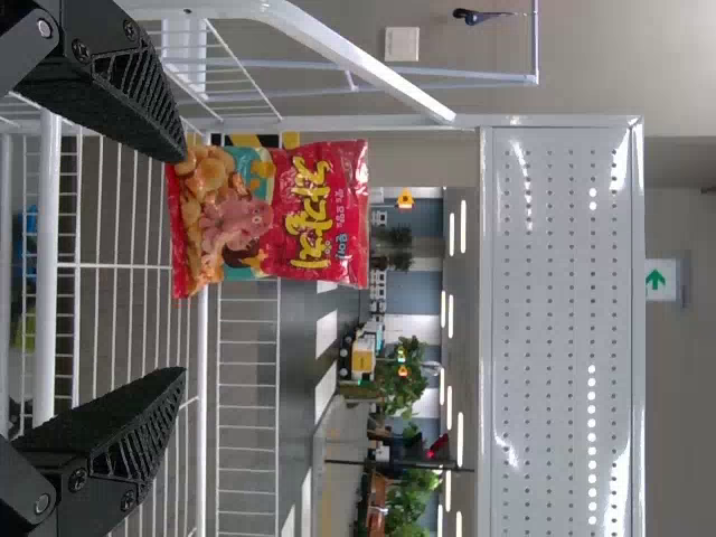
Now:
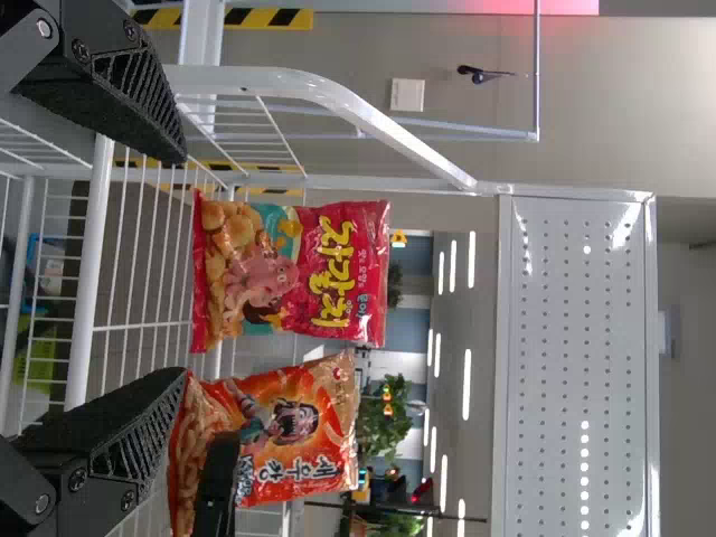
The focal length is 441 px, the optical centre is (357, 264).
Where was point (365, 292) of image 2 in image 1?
[344, 232]
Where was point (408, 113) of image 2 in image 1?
[404, 63]
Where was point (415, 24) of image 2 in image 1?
out of view
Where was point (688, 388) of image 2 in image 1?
[700, 335]
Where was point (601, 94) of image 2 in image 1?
[605, 31]
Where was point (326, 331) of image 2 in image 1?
[306, 273]
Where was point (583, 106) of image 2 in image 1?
[586, 46]
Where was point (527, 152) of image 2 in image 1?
[525, 96]
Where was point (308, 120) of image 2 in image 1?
[301, 77]
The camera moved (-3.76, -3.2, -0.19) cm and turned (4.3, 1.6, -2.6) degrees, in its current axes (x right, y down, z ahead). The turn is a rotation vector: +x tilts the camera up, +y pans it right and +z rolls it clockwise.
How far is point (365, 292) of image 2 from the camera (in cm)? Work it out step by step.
In image 1: (344, 232)
Lens distortion: small
Corrected for the turn = (344, 232) rotated by (-4.3, -1.6, 2.6) degrees = (332, 264)
Shift in x = 332 − 365 = -33 px
Pixels from centre = 332 − 357 = -25 px
Depth = (focal length × move right − pixels from centre × move ahead) ÷ shift = (441 × (-3.76) − (-25) × (-0.19)) ÷ (-33) = (-1658.16 − 4.75) ÷ (-33) = -1662.91 ÷ (-33) = 50.4 cm
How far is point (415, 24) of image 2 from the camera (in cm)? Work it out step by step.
In image 1: out of view, so can't triangulate
Depth by eye ≈ 162.6 cm
